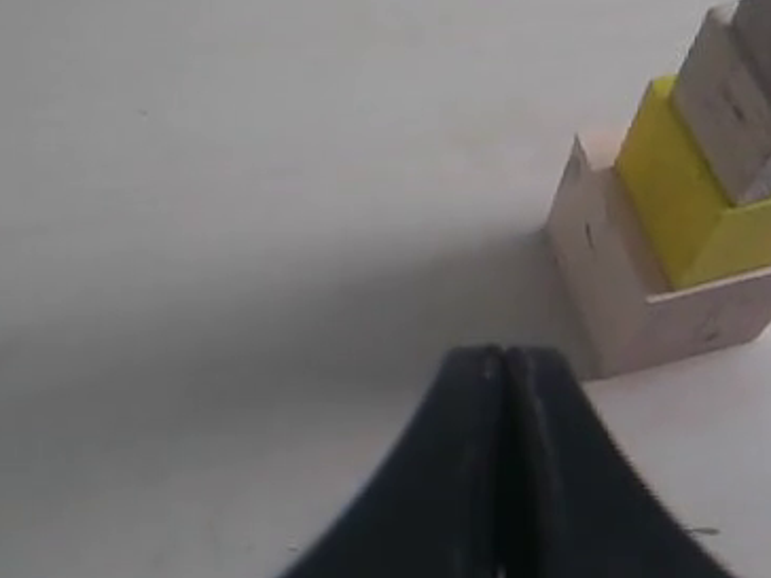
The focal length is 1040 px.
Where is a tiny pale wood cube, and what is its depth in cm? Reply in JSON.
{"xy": [644, 322], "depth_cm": 41.7}
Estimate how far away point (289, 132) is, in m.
0.515
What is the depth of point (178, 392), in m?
0.435
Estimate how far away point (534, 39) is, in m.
0.571
